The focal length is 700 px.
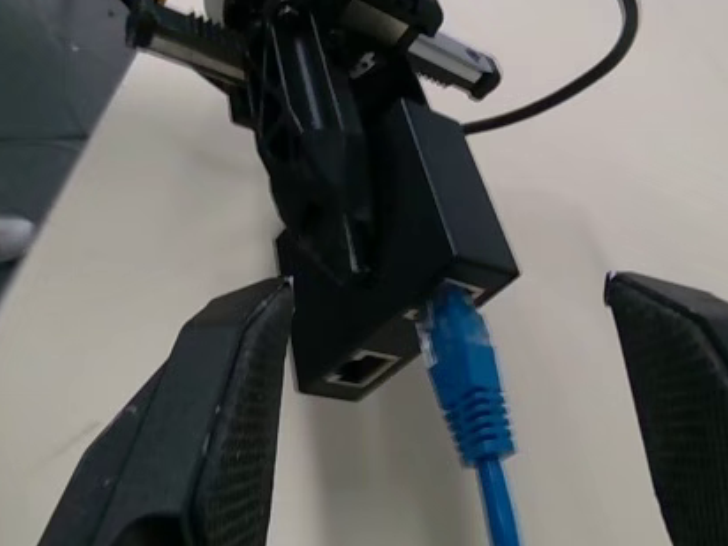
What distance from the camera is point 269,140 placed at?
0.514 ft

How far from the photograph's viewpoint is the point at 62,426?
21.4 centimetres

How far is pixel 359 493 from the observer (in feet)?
0.695

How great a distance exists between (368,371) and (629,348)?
7.3cm

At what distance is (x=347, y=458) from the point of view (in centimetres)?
21.8

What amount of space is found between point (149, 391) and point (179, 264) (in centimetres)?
20.0

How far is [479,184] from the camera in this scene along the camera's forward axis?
15.0 centimetres

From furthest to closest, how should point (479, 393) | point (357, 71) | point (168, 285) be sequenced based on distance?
point (168, 285) → point (357, 71) → point (479, 393)

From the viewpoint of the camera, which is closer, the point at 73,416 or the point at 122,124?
the point at 73,416

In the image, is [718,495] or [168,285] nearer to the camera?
[718,495]

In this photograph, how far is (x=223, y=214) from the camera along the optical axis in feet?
0.943

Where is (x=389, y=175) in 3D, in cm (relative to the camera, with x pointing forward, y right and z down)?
(14.7, 0.5, -2.1)

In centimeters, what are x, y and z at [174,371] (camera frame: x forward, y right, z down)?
(7.3, -2.0, 1.0)

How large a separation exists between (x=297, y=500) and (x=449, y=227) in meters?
0.113

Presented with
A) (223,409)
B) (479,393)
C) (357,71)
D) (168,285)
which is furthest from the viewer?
(168,285)

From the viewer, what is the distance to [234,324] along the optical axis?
80 mm

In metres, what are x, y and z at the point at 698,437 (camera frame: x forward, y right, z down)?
(0.074, 0.036, 0.018)

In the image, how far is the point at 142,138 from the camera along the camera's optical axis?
1.004 feet

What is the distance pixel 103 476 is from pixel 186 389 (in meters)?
0.011

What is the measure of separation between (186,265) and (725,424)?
222mm

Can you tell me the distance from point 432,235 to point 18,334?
6.45 inches

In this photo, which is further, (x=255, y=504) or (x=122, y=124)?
(x=122, y=124)

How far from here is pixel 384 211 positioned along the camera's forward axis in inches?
5.74
